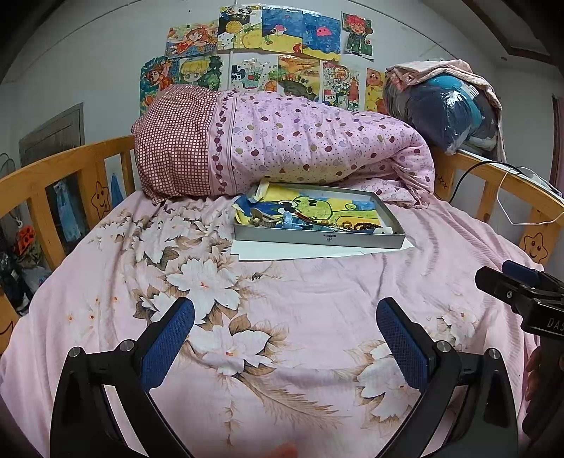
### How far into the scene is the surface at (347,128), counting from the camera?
~51.9 cm

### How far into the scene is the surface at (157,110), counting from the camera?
~49.7 cm

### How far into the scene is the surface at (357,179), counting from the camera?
~62.6 cm

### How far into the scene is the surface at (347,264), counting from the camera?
~35.4 cm

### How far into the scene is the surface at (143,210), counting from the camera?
~49.0 cm

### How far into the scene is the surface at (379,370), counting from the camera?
~18.0 cm

